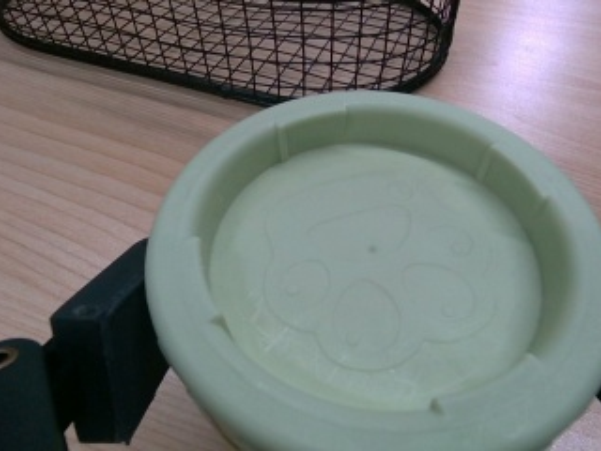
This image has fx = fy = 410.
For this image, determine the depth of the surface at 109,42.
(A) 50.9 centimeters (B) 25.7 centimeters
(B)
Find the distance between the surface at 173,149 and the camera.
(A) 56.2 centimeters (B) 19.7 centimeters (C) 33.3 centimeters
(B)
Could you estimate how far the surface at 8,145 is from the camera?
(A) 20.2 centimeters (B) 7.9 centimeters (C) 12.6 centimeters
(A)
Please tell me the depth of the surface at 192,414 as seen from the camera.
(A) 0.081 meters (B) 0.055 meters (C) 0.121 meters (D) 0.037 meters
(C)
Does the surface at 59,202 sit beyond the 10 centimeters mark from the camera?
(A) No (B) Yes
(B)
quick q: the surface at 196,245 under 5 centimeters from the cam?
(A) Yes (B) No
(B)
